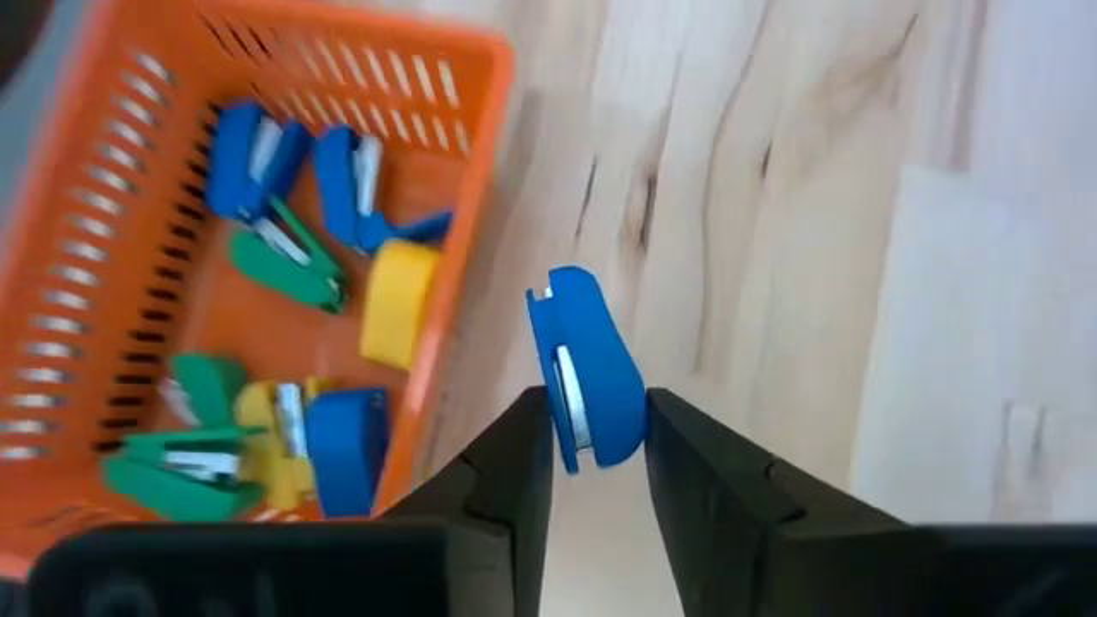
(1) For a two-finger grasp, how wide is the small blue stapler seen at (583, 367)?
Solution: about 0.7 inches
(2) how long is the thing, the small blue stapler seen at (583, 367)
Solution: about 1.6 inches
(3) What's the distance from my viewpoint to the orange basket seen at (103, 257)?
Solution: about 6.2 inches
(4) Range to the wooden table seen at (823, 257)?
Solution: about 7.2 inches
